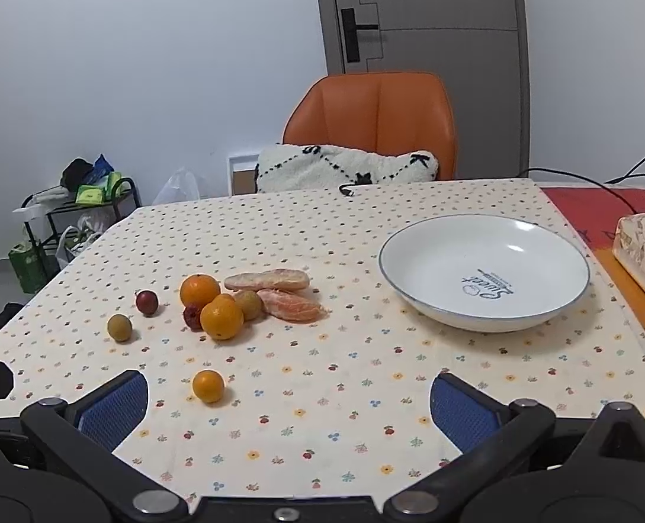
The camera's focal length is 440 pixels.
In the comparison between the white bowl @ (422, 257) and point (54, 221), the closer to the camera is the white bowl @ (422, 257).
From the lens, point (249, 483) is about 25.7 cm away.
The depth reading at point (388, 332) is 38.8 cm.
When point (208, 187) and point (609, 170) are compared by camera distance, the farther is point (208, 187).
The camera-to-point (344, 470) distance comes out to 26.3 cm.
